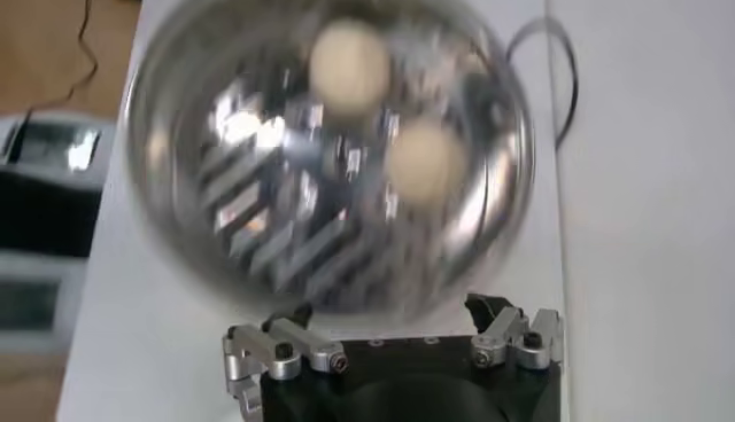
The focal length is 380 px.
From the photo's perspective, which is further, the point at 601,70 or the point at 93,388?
the point at 601,70

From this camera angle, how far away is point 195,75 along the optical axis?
0.308 metres

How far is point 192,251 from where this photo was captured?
28.2 cm

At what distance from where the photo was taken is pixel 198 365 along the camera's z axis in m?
0.421

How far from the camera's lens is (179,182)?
0.299 m

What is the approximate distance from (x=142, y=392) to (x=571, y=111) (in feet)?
2.189

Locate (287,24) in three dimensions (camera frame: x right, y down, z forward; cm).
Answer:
(-7.4, -17.3, 33.7)

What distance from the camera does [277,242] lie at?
32.2 cm

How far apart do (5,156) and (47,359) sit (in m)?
0.533

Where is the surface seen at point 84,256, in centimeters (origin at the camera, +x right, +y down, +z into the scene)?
(-65.3, 8.7, 85.3)

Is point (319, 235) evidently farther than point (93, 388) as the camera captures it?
No

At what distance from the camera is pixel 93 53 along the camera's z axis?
1.198 meters

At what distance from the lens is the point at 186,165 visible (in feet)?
1.014

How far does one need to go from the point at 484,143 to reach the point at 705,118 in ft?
1.888

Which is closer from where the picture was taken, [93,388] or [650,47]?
[93,388]

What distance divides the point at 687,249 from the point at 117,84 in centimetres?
150.8

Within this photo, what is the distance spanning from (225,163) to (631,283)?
570mm

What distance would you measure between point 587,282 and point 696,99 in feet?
1.313

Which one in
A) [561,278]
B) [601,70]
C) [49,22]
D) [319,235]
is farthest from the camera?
[49,22]

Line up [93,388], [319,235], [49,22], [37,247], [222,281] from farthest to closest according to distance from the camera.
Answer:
[49,22] > [37,247] > [93,388] > [319,235] > [222,281]

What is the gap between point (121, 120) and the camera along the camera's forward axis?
1.510ft

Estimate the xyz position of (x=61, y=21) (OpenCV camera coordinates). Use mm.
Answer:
(-990, -631, 1200)

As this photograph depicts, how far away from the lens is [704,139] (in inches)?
24.58
